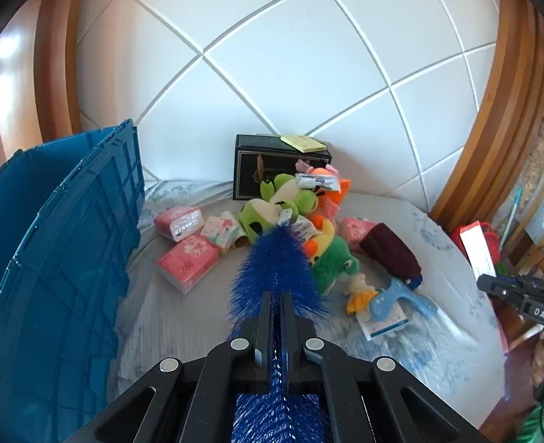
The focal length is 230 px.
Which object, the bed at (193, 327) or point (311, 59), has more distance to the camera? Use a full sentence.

Out of the bed at (193, 327) and point (311, 59), the one further from the camera is point (311, 59).

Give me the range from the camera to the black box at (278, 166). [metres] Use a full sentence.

In camera coordinates, the black box at (278, 166) has a depth of 0.655 metres.

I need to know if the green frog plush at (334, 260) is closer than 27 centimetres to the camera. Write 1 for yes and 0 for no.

0

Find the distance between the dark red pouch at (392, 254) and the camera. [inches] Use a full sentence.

The camera is separated from the dark red pouch at (392, 254) by 21.2 inches.

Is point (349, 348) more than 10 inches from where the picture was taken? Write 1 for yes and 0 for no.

1

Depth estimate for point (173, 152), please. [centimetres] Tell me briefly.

The distance between the lens and point (173, 152) is 72.7 centimetres.

